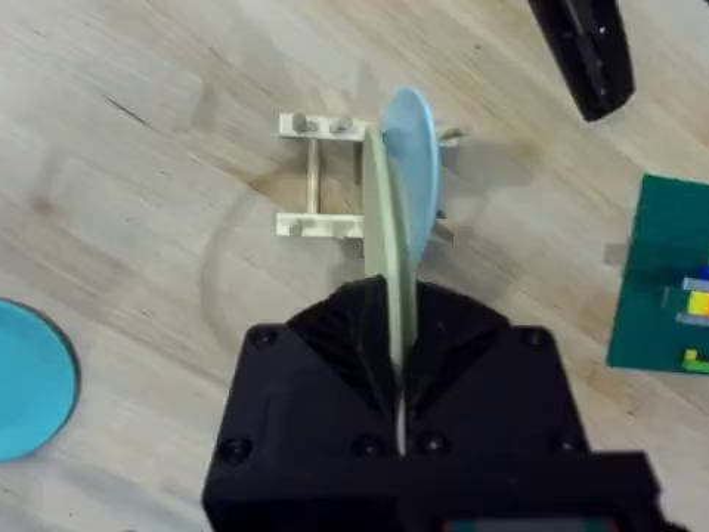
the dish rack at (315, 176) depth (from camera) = 38.2 cm
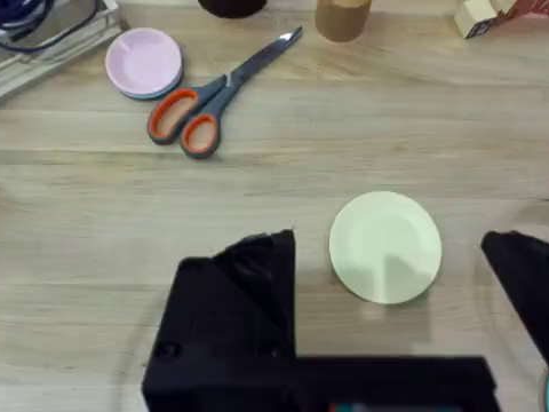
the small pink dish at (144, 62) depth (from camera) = 46.3 cm
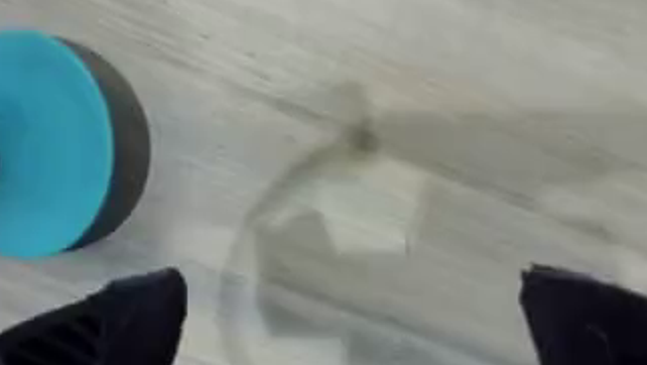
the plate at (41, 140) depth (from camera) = 39.6 cm
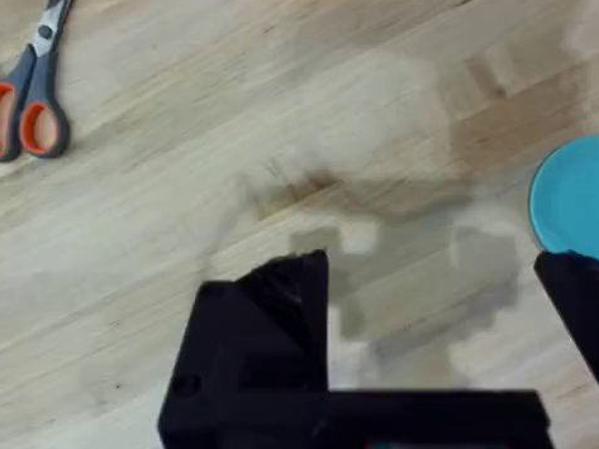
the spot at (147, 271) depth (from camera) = 41.5 cm
